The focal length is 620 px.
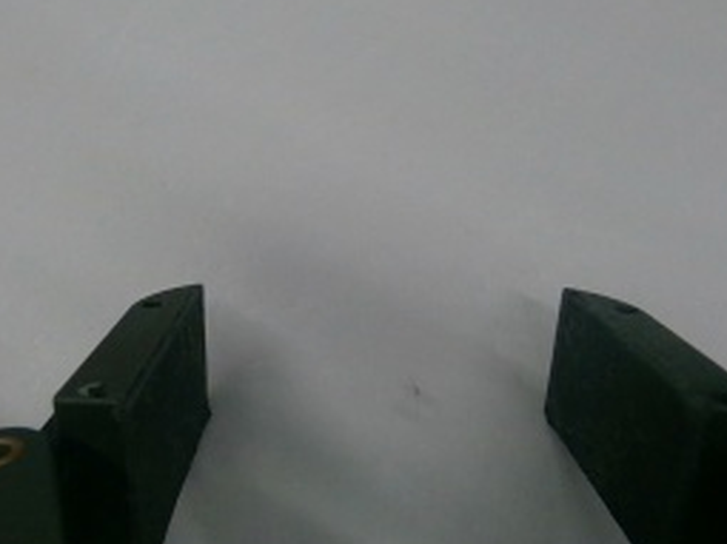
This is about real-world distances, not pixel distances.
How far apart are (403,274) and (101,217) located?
0.063 meters

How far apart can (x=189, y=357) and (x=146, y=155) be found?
69mm

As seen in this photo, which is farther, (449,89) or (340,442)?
(449,89)

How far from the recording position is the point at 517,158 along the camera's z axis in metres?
0.141

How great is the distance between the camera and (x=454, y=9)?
0.555ft

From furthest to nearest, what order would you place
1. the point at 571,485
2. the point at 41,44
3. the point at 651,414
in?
the point at 41,44
the point at 571,485
the point at 651,414

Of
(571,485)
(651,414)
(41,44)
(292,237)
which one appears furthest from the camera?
(41,44)

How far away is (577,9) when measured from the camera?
172 millimetres

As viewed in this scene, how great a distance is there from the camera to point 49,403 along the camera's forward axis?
0.102 m

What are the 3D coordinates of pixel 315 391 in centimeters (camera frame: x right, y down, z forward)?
(-0.9, 2.1, 10.8)

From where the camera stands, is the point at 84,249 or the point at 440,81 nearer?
the point at 84,249

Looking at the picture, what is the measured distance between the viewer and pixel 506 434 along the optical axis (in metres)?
0.106

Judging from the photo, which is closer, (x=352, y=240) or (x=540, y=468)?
(x=540, y=468)

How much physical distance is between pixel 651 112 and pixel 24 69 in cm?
15.1

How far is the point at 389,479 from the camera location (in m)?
0.100

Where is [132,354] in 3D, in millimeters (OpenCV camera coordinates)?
(-26, 9, 69)

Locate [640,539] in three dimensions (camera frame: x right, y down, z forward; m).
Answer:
(0.031, 0.031, 0.072)

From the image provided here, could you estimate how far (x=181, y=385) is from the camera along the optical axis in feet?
0.252

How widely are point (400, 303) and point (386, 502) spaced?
1.46 inches

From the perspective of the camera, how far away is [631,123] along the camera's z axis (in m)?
0.150

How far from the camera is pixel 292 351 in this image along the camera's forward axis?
0.111 m

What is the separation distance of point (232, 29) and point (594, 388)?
0.415 feet

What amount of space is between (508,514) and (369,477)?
2.3 cm
